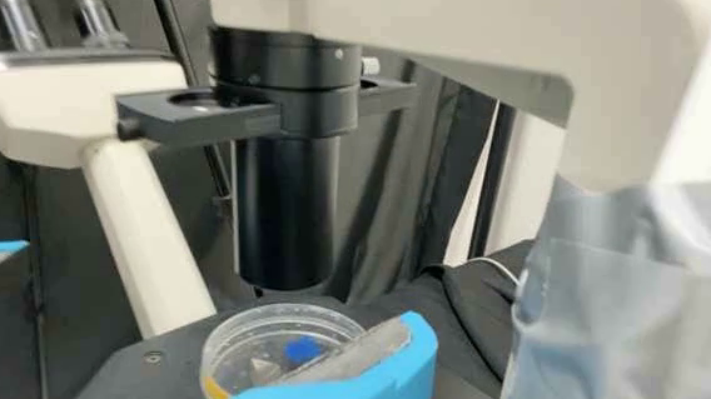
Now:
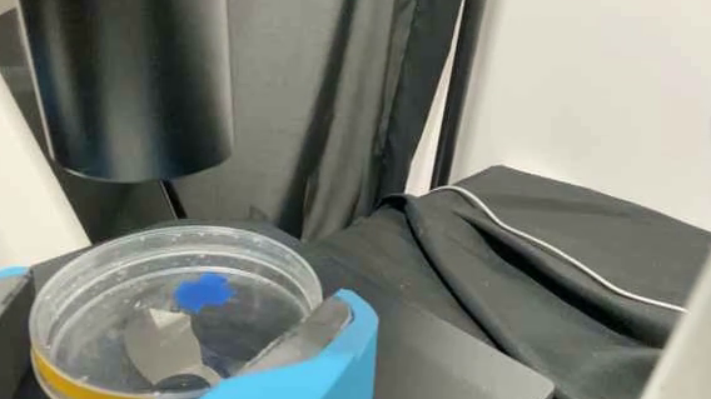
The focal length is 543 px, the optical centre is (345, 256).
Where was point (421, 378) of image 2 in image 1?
out of view
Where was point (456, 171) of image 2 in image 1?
[492, 242]
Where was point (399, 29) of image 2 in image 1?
[443, 118]
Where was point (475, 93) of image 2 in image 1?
[510, 174]
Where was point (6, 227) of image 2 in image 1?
[166, 297]
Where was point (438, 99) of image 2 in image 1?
[477, 177]
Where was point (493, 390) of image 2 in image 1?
out of view
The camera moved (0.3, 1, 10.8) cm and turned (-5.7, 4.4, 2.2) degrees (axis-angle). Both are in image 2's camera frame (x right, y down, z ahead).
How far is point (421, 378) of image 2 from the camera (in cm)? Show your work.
In image 1: out of view, so can't triangulate
Estimated depth ≈ 18.9 cm
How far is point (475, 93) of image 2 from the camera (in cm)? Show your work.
In image 1: (510, 174)
Lens distortion: small
With the camera's turn undone = (510, 174) rotated by (5.7, -4.4, -2.2) degrees = (464, 114)
Shift in y = 114 - 93 = 21 px
Pixels from centre = 114 - 256 = -142 px
Depth = (focal length * move down - pixels from centre * move ahead) / shift = (543 * 1 - (-142) * 10.8) / 21 = (543 - (-1533.6)) / 21 = 2076.6 / 21 = 98.9 cm
